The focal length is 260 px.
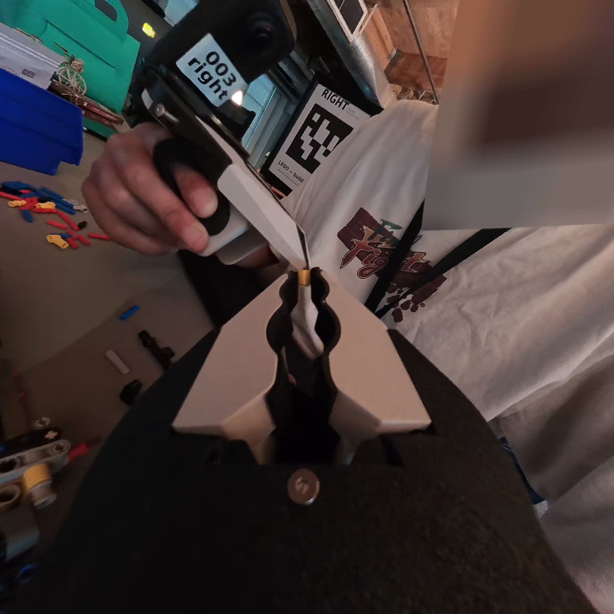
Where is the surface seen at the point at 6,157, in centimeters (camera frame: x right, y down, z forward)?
(-36.8, -18.2, 31.5)

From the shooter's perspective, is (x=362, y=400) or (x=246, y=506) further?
(x=362, y=400)

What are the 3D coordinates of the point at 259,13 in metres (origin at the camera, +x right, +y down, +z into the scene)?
(-0.029, -0.176, 0.154)

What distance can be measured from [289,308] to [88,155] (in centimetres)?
63.5

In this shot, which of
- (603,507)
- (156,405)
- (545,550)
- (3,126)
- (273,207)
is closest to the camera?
(545,550)

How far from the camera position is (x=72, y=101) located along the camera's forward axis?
2.431ft

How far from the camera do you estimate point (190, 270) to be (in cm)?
35.5

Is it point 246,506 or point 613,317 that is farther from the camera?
point 613,317

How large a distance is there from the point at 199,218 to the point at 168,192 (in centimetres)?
2.2

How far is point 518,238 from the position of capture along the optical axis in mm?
241

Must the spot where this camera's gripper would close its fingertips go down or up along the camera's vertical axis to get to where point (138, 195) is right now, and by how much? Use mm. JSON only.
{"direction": "up", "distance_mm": 50}

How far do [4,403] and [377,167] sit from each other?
408 mm

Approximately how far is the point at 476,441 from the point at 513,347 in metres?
0.217

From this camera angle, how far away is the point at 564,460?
21.1 centimetres

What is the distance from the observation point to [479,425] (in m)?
0.065

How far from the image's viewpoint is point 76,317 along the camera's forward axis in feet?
0.679

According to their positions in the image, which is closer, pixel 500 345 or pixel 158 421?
pixel 158 421

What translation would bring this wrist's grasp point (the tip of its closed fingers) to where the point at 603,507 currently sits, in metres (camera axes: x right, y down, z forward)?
(0.212, 0.158, 0.032)

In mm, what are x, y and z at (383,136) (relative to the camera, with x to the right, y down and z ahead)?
(107, -238, 360)

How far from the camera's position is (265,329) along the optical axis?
0.309 feet

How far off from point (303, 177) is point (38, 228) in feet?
2.075

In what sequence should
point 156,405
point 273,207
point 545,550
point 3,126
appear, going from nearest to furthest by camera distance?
point 545,550 < point 156,405 < point 273,207 < point 3,126

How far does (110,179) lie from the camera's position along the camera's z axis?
0.156 m

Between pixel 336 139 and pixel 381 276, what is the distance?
1.889ft

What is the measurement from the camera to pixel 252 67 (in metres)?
0.181

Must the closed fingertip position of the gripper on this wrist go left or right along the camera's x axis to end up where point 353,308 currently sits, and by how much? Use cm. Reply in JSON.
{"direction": "right", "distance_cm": 1.9}

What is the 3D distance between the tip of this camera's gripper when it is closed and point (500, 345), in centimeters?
19.7
